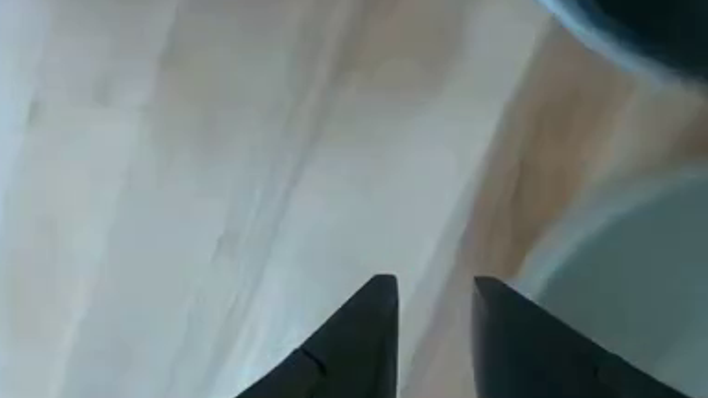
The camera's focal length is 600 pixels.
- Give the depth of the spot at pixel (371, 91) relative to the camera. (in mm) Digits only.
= 244
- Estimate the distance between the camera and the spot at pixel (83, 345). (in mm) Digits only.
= 289
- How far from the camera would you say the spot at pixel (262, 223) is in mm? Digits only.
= 264
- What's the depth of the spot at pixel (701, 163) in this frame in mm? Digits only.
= 244
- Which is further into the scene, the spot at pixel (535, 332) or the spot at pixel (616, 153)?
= spot at pixel (616, 153)
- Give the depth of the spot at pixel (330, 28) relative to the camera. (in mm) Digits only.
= 236
